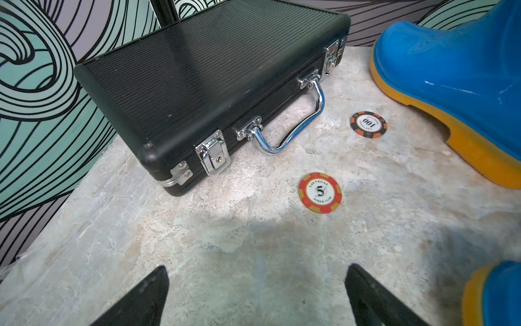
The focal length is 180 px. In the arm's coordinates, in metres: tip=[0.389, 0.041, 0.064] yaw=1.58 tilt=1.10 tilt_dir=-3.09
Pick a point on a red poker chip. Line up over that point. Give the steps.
Red poker chip: pixel (320, 192)
Going straight down, the gripper lands at: (263, 282)
Gap right in the picture ≈ 0.057 m
Gap up in the picture ≈ 0.070 m
Picture right, in the arm's axes = (cos(yaw), sin(yaw)) = (cos(1.58), sin(1.58)) = (-0.009, 1.000)
Picture up, in the arm's axes = (-sin(yaw), cos(yaw)) = (-1.000, -0.009)
Move = gap right × picture right + gap up × picture up = 0.057 × (-0.009, 1.000) + 0.070 × (-1.000, -0.009) = (-0.071, 0.056) m
New position = tip + move = (0.389, 0.041) + (-0.071, 0.056) = (0.318, 0.097) m
Distance to move = √((-0.071)² + 0.056²) = 0.090 m
Lined up before moving (within 0.02 m)? 0.090 ≥ 0.02, so no
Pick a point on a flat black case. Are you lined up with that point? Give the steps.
Flat black case: pixel (197, 71)
Going straight down, the gripper lands at: (263, 282)
Gap right in the picture ≈ -0.062 m
Gap up in the picture ≈ 0.174 m
Picture right, in the arm's axes = (cos(yaw), sin(yaw)) = (cos(1.58), sin(1.58)) = (-0.009, 1.000)
Picture up, in the arm's axes = (-sin(yaw), cos(yaw)) = (-1.000, -0.009)
Move = gap right × picture right + gap up × picture up = -0.062 × (-0.009, 1.000) + 0.174 × (-1.000, -0.009) = (-0.173, -0.064) m
New position = tip + move = (0.389, 0.041) + (-0.173, -0.064) = (0.216, -0.023) m
Distance to move = √((-0.173)² + (-0.064)²) = 0.184 m
Lined up (within 0.02 m)? 0.184 ≥ 0.02, so no
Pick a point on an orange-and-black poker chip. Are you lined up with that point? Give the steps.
Orange-and-black poker chip: pixel (368, 125)
Going straight down, the gripper lands at: (263, 282)
Gap right in the picture ≈ 0.130 m
Gap up in the picture ≈ 0.154 m
Picture right, in the arm's axes = (cos(yaw), sin(yaw)) = (cos(1.58), sin(1.58)) = (-0.009, 1.000)
Picture up, in the arm's axes = (-sin(yaw), cos(yaw)) = (-1.000, -0.009)
Move = gap right × picture right + gap up × picture up = 0.130 × (-0.009, 1.000) + 0.154 × (-1.000, -0.009) = (-0.155, 0.129) m
New position = tip + move = (0.389, 0.041) + (-0.155, 0.129) = (0.234, 0.170) m
Distance to move = √((-0.155)² + 0.129²) = 0.202 m
Lined up (within 0.02 m)? 0.202 ≥ 0.02, so no
